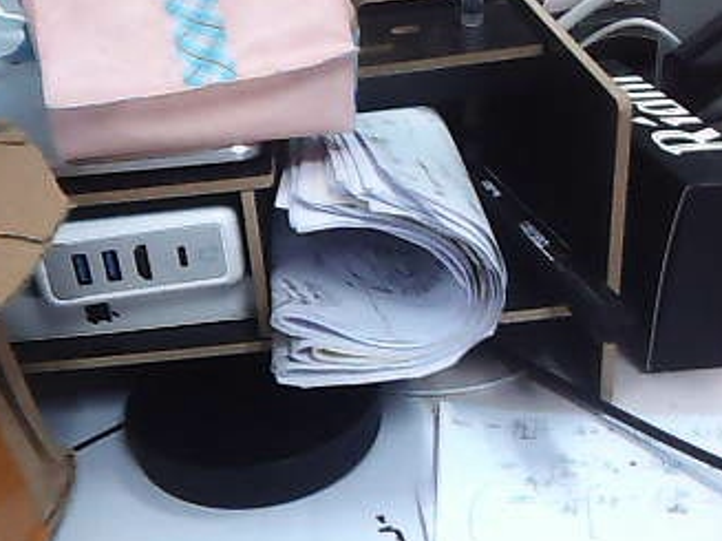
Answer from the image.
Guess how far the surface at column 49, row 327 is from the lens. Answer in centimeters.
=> 37.8 cm
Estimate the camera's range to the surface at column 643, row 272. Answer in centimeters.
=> 41.4 cm
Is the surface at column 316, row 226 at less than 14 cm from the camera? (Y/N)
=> N
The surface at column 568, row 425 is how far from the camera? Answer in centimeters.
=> 39.1 cm
